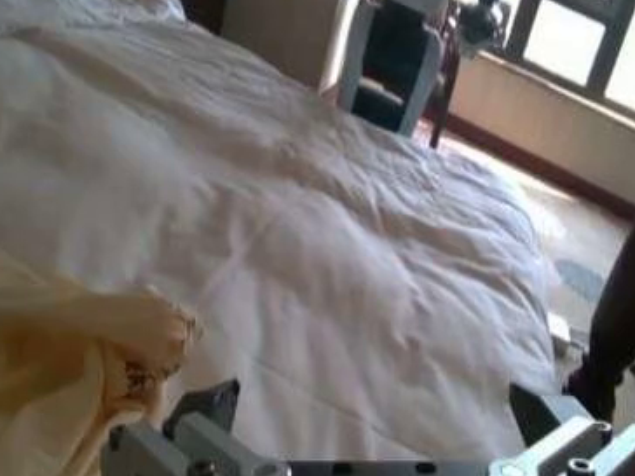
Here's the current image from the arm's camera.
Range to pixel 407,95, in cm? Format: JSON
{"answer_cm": 170.7}
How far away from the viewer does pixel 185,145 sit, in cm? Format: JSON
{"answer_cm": 98.1}
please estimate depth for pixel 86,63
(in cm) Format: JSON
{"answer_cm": 106.8}
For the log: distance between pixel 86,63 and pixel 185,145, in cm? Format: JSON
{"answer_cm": 25.7}
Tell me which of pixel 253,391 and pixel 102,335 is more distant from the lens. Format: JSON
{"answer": "pixel 253,391"}
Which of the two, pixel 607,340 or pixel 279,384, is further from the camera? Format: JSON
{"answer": "pixel 607,340"}
